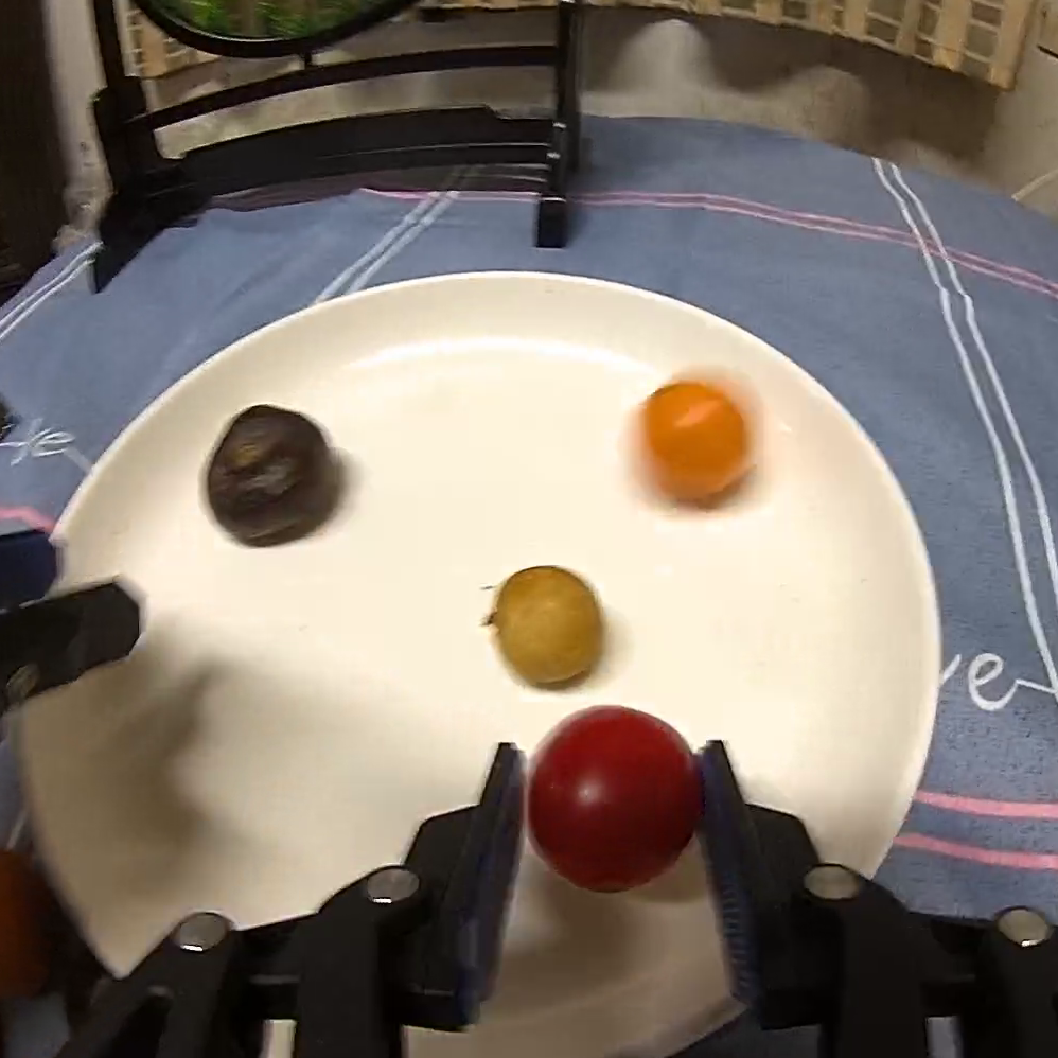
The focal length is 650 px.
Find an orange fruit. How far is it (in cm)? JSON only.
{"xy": [694, 428], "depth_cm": 17.3}
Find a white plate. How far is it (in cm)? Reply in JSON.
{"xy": [312, 697], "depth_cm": 15.8}
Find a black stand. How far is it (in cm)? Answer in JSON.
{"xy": [158, 189], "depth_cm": 33.0}
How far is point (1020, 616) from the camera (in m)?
0.175
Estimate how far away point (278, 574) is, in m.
0.178
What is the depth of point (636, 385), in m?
0.214
